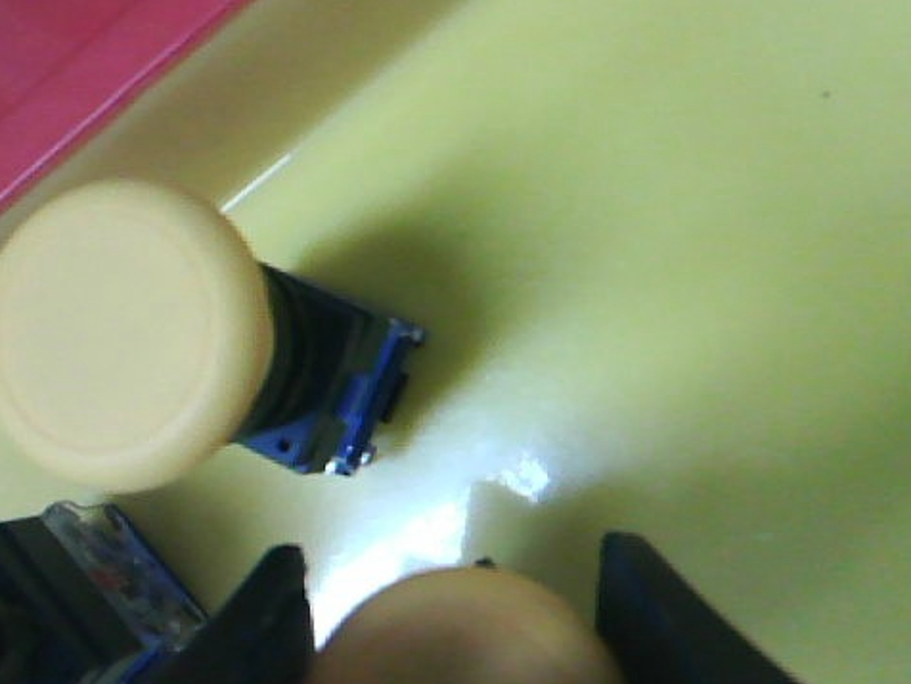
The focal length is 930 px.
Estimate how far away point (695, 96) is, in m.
0.175
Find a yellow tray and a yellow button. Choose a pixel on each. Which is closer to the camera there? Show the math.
Yellow tray: pixel (709, 192), depth ~ 17.3 cm
Yellow button: pixel (125, 326), depth ~ 11.2 cm
Compare the depths: 11.2 < 17.3
Closer: yellow button
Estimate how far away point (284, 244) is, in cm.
19.1
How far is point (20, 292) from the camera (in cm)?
11.6
